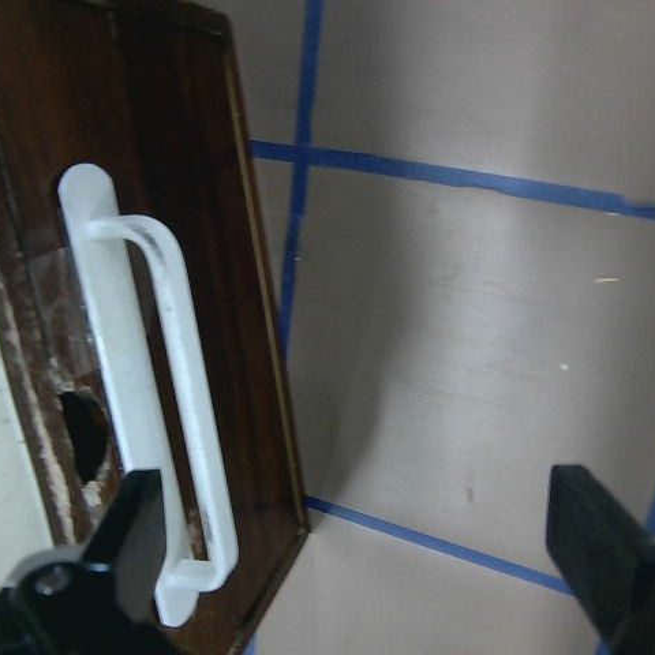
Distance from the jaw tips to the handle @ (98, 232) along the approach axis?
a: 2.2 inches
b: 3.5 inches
b: 3.5 inches

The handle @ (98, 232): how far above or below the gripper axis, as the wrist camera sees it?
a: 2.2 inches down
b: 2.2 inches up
b: 2.2 inches up

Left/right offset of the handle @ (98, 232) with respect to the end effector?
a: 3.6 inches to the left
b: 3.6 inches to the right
a: 3.6 inches to the left

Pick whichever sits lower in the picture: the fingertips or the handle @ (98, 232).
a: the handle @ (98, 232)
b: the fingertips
b: the fingertips

